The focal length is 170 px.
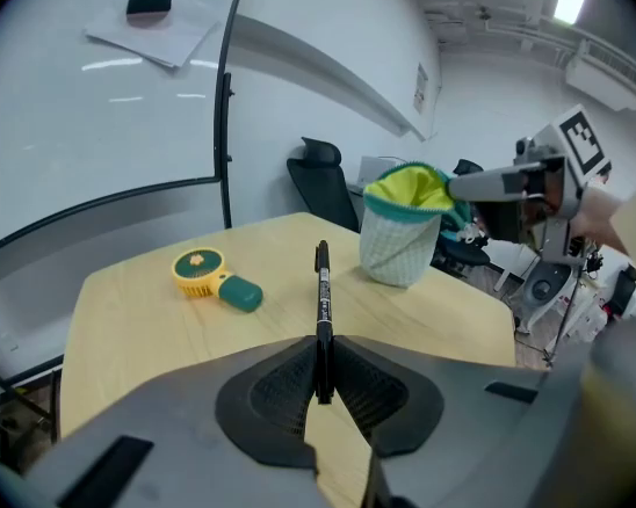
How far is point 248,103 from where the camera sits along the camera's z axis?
63.5 cm

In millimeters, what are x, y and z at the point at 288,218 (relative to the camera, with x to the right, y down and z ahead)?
(-88, -105, 509)

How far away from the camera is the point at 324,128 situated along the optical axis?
998 mm

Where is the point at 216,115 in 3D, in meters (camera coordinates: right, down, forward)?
(-0.289, -0.394, 0.377)

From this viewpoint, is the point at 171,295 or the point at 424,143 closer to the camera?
the point at 171,295

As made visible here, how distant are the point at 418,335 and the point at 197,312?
28.8 centimetres

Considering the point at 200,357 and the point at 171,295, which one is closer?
the point at 200,357

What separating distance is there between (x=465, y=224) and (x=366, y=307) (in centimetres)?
16.7

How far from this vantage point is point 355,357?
84mm

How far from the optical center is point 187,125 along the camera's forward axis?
0.34 meters

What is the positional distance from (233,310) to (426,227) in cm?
25.6

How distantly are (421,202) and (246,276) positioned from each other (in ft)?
0.89

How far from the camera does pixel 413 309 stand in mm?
236

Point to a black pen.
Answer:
[323, 292]

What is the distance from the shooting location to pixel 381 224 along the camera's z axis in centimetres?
18.9

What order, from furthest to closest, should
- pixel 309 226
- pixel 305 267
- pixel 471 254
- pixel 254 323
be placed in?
pixel 471 254 > pixel 309 226 > pixel 305 267 > pixel 254 323

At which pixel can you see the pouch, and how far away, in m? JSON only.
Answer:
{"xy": [400, 237], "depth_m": 0.187}

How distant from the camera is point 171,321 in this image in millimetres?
177

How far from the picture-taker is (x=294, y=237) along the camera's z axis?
0.41 metres
